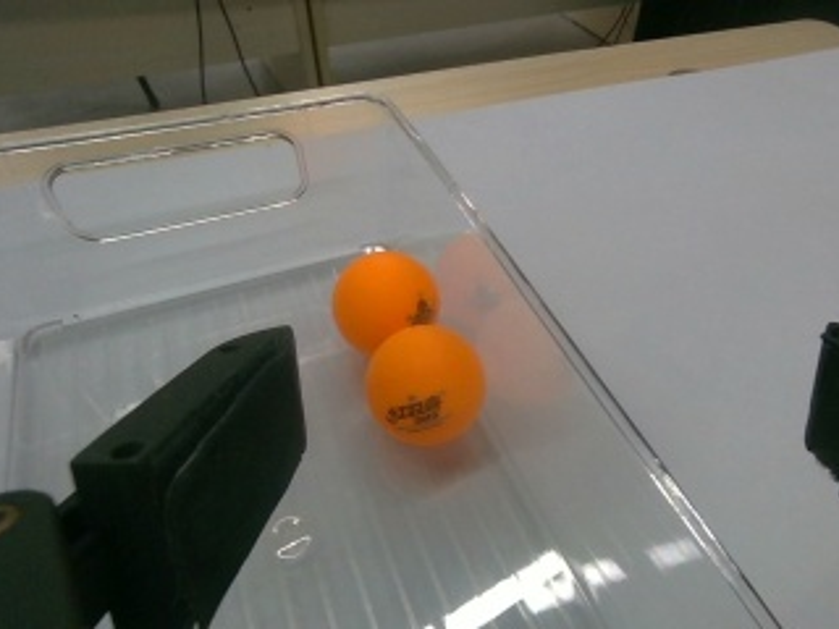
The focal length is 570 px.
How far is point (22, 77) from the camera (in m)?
1.131
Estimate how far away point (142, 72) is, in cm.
121.2
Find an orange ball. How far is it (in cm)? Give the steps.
Pixel: (426, 383)
Edge pixels: (365, 385), (483, 385)
Size in pixels = 483 - 365 = 118 px
Physical size ≈ 3.9 cm
Depth = focal length × physical size / size in pixels = 570 × 3.9 / 118 = 18.8 cm
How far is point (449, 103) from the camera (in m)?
0.423
